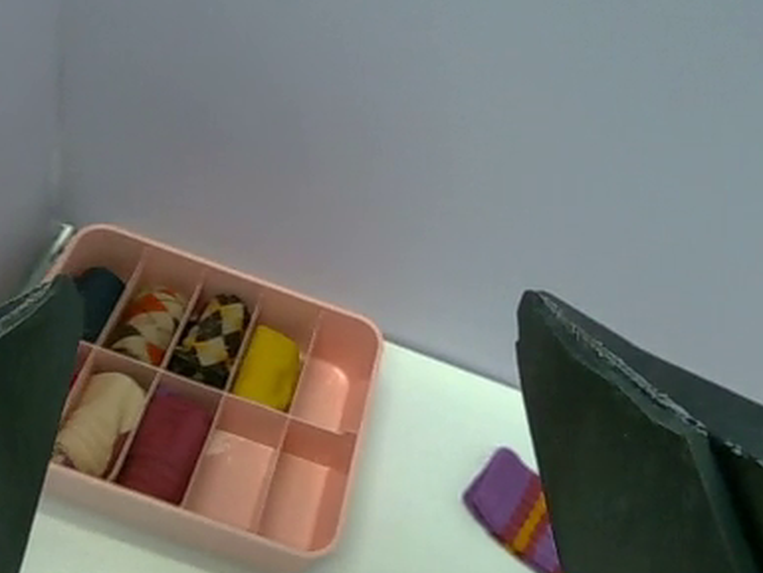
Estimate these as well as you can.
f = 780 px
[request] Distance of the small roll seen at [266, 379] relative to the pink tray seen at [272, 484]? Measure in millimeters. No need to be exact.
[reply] around 92 mm
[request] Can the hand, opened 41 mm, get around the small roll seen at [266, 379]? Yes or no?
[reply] no
